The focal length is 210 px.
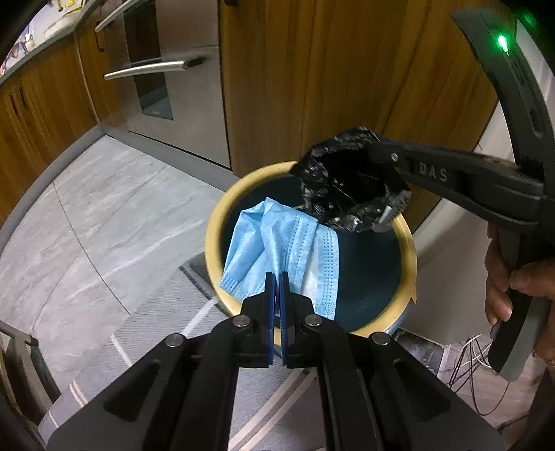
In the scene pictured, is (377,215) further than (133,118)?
No

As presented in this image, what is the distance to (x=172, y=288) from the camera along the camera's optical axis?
22.4cm

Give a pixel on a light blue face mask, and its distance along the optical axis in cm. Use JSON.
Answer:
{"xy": [278, 239], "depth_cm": 13.8}

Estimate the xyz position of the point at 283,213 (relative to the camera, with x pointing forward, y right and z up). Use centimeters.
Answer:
(14.7, 0.6, 0.9)

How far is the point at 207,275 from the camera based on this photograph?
24.4 centimetres

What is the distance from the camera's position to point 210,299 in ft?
0.721

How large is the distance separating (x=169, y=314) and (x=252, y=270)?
0.447 feet

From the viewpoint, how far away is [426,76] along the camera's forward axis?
163mm

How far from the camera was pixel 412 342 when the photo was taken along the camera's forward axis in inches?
15.21

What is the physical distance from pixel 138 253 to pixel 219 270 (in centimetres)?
43.4

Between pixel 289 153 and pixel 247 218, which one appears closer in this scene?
pixel 247 218

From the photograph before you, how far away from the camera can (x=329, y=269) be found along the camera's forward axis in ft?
0.448

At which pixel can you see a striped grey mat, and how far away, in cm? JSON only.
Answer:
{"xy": [167, 312], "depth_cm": 20.7}

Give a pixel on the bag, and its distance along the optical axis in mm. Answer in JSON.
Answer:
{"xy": [333, 173], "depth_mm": 192}

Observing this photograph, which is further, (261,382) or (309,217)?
(261,382)

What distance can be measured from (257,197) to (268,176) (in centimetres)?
3.3

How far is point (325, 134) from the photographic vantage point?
321 millimetres

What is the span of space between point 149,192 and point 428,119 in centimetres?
76.7

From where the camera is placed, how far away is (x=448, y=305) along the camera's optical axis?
26.8 cm

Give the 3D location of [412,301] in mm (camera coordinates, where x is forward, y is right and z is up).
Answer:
(199, 159, -86)
